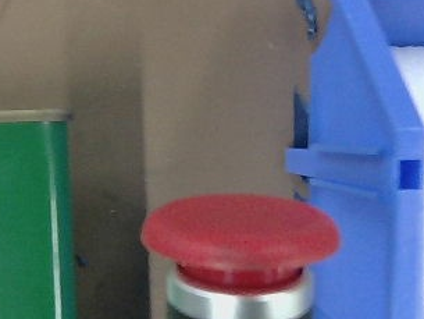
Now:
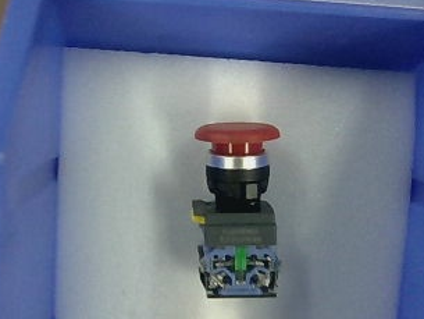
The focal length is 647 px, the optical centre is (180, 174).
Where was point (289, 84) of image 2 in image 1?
out of view
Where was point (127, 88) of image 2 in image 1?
hidden
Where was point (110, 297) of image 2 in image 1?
hidden
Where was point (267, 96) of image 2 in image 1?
out of view
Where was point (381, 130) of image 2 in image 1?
out of view
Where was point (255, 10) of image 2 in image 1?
out of view
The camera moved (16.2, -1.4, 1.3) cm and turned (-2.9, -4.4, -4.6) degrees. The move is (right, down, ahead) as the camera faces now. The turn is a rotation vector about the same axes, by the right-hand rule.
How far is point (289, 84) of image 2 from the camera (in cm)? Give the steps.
In image 1: out of view, so can't triangulate
Depth by eye ≈ 31.4 cm
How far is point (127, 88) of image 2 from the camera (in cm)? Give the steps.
In image 1: hidden, so can't triangulate
Depth by eye ≈ 31.2 cm
